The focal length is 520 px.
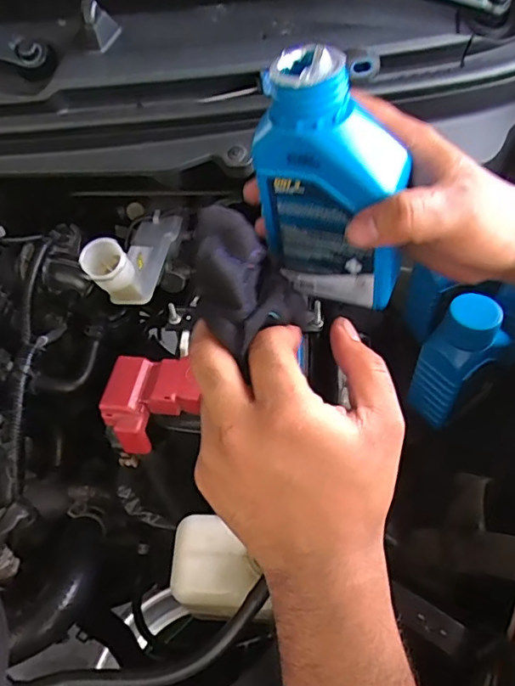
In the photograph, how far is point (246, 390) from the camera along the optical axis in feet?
0.781

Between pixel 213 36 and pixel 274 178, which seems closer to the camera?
pixel 274 178

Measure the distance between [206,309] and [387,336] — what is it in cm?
41.1

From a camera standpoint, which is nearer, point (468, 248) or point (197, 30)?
point (468, 248)

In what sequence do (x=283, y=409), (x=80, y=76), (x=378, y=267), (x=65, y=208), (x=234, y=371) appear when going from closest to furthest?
(x=283, y=409) < (x=234, y=371) < (x=378, y=267) < (x=80, y=76) < (x=65, y=208)

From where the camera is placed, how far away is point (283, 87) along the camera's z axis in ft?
0.754

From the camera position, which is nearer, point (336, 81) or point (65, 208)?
point (336, 81)

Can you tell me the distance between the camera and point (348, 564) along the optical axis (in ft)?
0.769

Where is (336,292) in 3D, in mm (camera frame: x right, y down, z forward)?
(48, -31, 317)

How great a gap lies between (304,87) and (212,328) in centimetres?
11.5

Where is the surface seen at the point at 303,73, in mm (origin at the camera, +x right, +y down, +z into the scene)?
(21, -121, 232)

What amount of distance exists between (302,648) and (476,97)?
476mm

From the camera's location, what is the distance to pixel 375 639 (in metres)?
0.230

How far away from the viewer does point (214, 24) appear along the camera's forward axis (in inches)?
17.39

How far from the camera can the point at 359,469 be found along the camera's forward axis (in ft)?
0.759

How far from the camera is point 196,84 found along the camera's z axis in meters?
0.429

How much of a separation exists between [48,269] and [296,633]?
19.37 inches

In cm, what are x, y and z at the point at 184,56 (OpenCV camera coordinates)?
(-6.0, -23.8, 43.0)

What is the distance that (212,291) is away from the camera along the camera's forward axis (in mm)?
242

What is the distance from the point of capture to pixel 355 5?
0.462 metres

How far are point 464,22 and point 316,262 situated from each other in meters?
0.375

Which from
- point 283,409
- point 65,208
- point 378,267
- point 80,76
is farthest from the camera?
point 65,208

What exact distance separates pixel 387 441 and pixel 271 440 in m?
0.059
